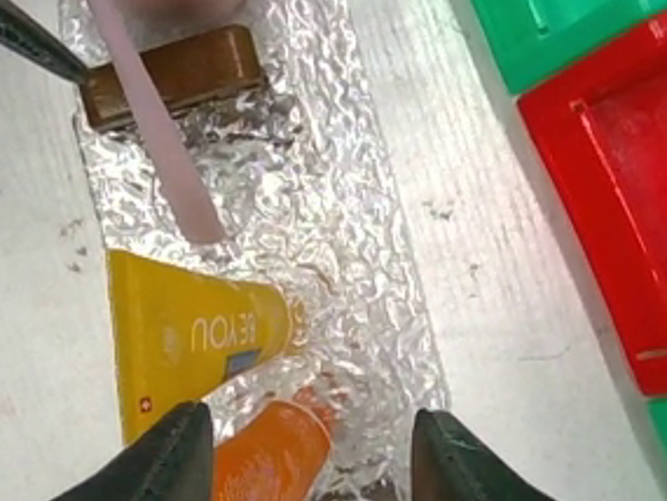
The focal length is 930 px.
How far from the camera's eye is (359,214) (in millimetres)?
374

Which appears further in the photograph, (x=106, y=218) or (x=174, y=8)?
(x=106, y=218)

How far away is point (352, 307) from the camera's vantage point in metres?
0.373

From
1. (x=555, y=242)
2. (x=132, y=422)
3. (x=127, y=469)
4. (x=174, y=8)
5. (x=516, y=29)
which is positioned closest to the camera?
(x=127, y=469)

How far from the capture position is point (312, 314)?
373 millimetres

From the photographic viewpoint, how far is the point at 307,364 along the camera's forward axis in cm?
37.2

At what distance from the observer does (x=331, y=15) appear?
37.7 cm

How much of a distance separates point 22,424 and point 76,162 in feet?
0.372

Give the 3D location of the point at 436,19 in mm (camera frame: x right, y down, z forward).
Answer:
(41, -91, 375)

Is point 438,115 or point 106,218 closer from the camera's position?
point 106,218

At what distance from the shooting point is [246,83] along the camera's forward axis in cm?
30.0

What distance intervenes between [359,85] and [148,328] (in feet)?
0.595

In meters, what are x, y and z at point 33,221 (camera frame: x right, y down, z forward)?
(-0.126, -0.012, 0.388)

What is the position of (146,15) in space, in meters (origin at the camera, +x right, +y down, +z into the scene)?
(-0.062, -0.077, 0.308)

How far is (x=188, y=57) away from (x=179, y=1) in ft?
0.068

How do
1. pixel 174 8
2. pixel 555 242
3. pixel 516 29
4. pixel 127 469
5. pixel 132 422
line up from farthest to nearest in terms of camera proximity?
pixel 555 242 > pixel 516 29 > pixel 174 8 > pixel 132 422 > pixel 127 469

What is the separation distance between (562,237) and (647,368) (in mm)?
65

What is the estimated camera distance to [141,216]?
0.359 m

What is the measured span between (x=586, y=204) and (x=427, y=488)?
0.229 m

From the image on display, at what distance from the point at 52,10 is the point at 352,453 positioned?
22.0cm

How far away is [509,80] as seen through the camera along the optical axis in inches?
13.47

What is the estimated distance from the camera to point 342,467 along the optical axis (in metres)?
0.362
